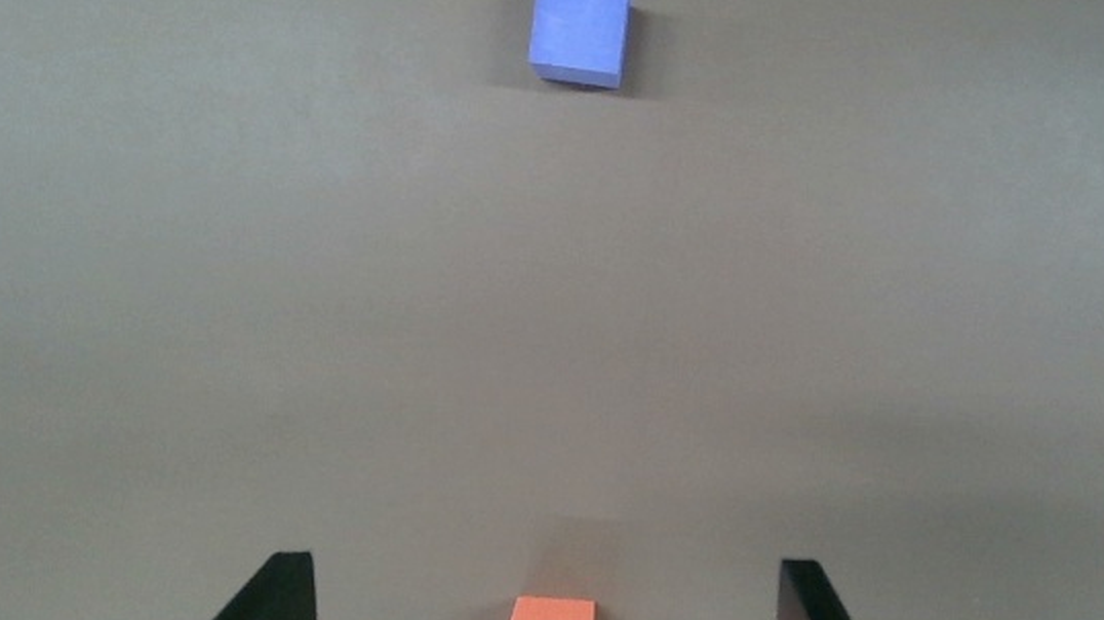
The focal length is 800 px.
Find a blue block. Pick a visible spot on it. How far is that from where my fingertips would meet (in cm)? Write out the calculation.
Where the fingertips would meet: pixel (554, 573), depth ≈ 16.4 cm
Blue block: pixel (581, 13), depth ≈ 51.5 cm
Forward = object depth - fingertip depth = 51.5 - 16.4 = 35.1 cm
Right of the fingertips ≈ -0.5 cm
Down from the fingertips ≈ -23.6 cm
Distance = √(forward² + right² + down²) = √(35.1² + (-0.5)² + (-23.6)²) = 42.3 cm
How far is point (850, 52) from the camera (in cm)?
57.2
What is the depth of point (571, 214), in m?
0.58
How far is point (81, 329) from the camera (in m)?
0.60
